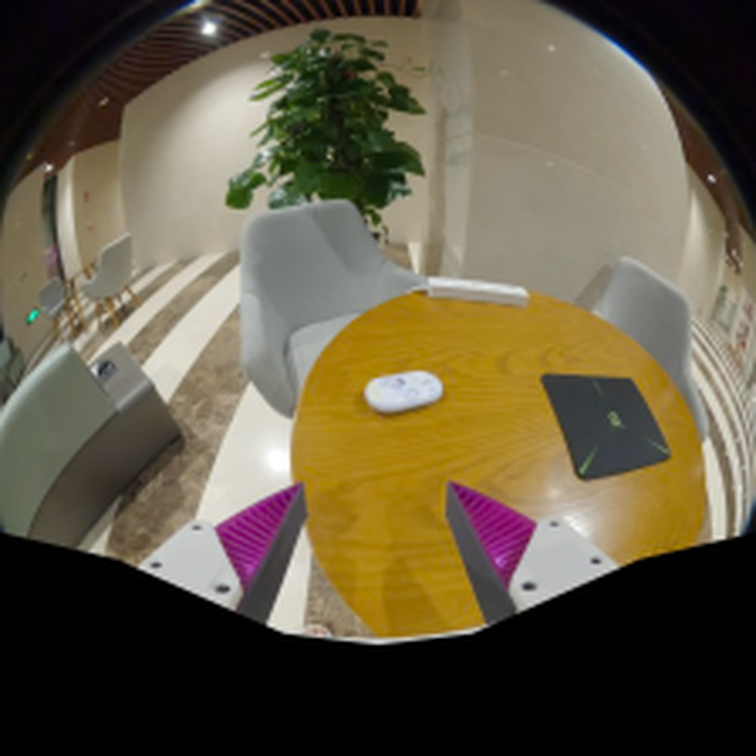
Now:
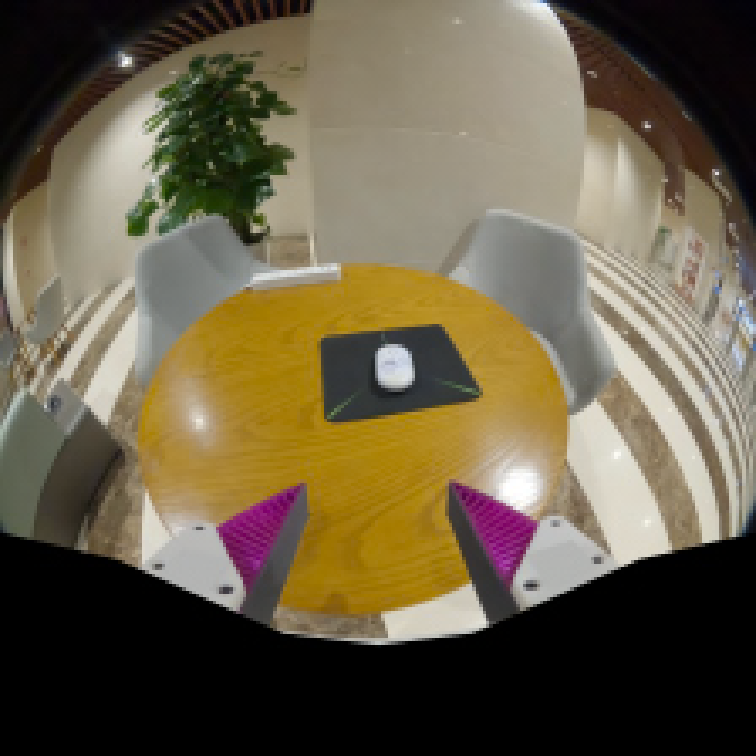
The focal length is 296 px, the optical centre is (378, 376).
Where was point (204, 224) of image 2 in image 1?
[331, 207]
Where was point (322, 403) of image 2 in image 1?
[569, 456]
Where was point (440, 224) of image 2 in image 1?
[578, 262]
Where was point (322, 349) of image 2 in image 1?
[547, 388]
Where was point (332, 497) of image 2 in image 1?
hidden
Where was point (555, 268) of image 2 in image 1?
[670, 327]
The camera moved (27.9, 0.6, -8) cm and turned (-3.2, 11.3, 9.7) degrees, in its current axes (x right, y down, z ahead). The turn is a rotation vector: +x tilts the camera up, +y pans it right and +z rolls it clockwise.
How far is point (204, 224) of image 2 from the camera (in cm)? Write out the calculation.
Match in image 1: (331, 207)
Lens distortion: too large to triangulate
Depth ≈ 98.7 cm
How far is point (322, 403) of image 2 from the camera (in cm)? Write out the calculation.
Match in image 1: (569, 456)
Lens distortion: too large to triangulate
Depth ≈ 44.4 cm
